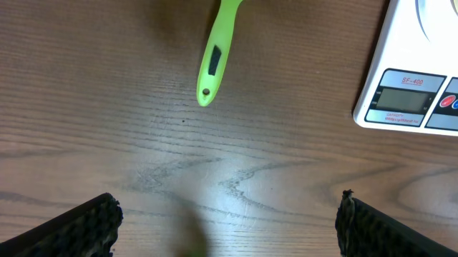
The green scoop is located 144 mm from the end effector's fingertips.
